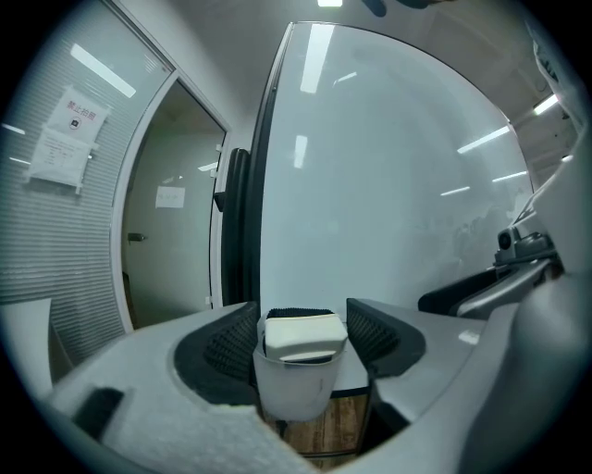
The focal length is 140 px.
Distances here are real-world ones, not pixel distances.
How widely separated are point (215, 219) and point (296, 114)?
142.7 centimetres

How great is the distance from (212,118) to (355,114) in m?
1.68

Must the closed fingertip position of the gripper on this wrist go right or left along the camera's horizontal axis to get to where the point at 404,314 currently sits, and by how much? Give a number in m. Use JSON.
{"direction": "right", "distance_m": 0.043}

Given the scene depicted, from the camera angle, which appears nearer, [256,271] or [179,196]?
[256,271]

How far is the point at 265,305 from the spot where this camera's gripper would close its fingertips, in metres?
0.06

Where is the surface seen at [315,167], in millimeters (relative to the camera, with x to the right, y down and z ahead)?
(20, -76, 144)

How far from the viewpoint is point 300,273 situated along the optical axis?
0.14 meters

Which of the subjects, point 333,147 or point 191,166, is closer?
point 333,147

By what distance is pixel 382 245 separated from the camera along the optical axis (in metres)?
0.14

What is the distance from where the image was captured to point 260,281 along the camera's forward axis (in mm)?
141

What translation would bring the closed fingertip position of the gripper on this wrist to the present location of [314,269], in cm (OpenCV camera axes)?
(0.9, -1.8, 3.2)

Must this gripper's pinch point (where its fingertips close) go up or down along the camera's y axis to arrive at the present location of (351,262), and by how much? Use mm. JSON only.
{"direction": "up", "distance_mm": 25}

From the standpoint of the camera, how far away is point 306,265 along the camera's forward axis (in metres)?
0.14

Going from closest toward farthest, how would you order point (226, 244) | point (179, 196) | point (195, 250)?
point (226, 244) < point (179, 196) < point (195, 250)

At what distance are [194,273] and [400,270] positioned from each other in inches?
59.79

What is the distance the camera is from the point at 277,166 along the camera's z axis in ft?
0.47

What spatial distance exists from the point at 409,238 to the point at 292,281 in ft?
0.48

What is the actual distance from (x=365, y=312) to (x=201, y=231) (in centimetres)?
150.3

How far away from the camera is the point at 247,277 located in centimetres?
13.5

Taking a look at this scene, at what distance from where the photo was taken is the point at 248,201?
0.14m

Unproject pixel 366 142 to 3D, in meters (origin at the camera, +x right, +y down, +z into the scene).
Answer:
(0.085, -0.115, 0.143)

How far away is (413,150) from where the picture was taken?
14.0 centimetres

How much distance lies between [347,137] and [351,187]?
0.07 meters

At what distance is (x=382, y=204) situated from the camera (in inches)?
5.62

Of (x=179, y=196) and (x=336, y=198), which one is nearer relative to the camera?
(x=336, y=198)

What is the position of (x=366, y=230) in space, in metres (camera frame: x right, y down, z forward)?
(0.075, -0.006, 0.143)

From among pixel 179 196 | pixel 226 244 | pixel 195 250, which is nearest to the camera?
pixel 226 244
